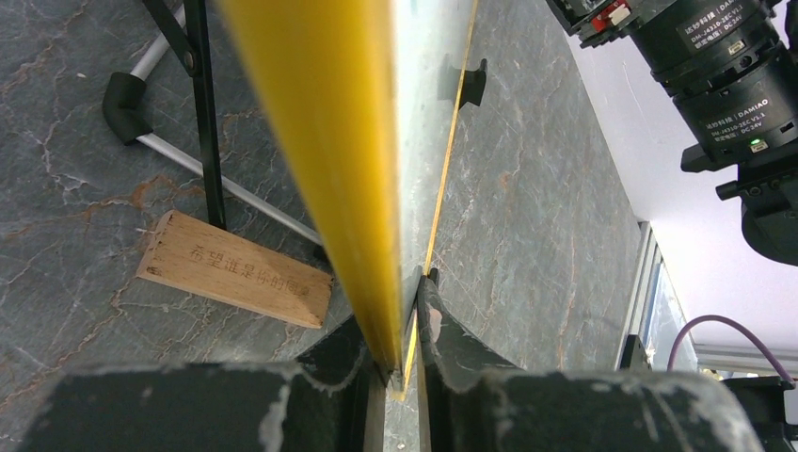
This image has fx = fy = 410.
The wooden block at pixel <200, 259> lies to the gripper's left.
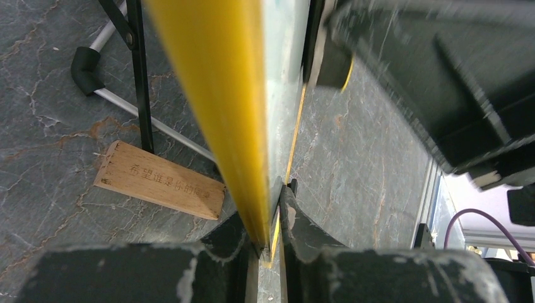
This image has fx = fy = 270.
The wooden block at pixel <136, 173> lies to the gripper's left.
